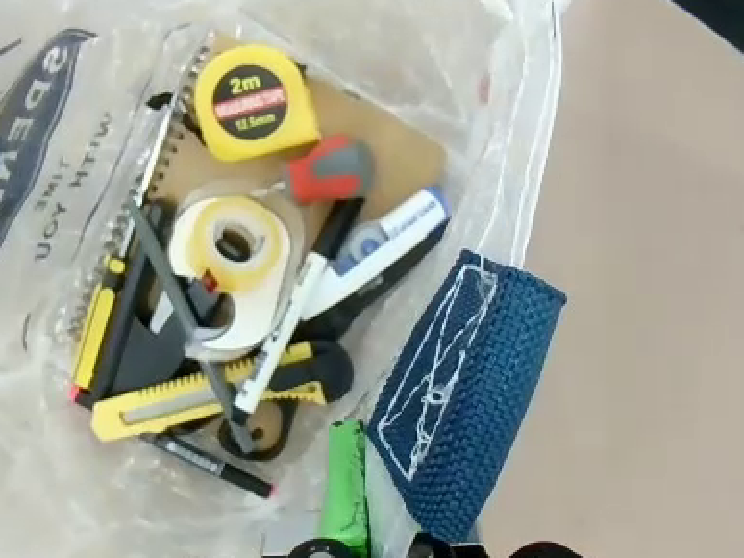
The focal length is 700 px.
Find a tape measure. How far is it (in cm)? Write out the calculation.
Position in the image: (252, 97)
Endpoints: (239, 46), (266, 155)
Span in pixels = sqrt((266 - 239)^2 + (155 - 46)^2) = 112 px
Actual span: about 5.9 cm
Depth = focal length * actual span / span in pixels = 700 * 5.9 / 112 = 36.9 cm
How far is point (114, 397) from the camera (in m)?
0.375
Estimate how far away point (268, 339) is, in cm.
36.4
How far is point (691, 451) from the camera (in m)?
0.402
